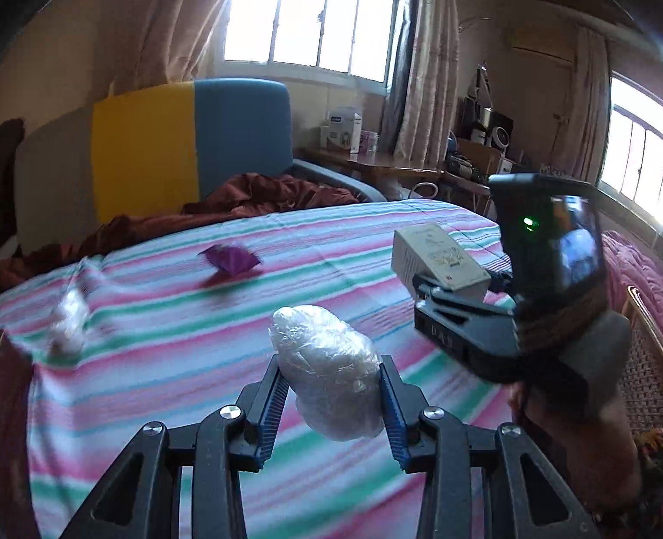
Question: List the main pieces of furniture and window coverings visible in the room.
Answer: A bed, a chair, a wooden table and curtains

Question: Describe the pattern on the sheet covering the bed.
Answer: Multicoloured stripes in pink, green, blue and white

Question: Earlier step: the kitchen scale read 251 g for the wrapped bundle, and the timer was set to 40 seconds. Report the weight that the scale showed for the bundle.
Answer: The scale showed 251 g.

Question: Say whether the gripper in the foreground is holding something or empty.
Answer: The gripper is holding a bundle of clear, crumpled plastic.

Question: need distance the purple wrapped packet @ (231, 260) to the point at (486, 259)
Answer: 40.5 cm

